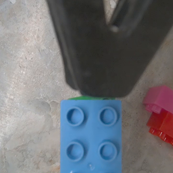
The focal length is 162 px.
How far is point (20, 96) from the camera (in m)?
0.18
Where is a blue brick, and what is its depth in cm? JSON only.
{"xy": [90, 161], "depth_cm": 8.4}
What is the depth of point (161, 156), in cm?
19.5
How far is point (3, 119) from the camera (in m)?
0.18
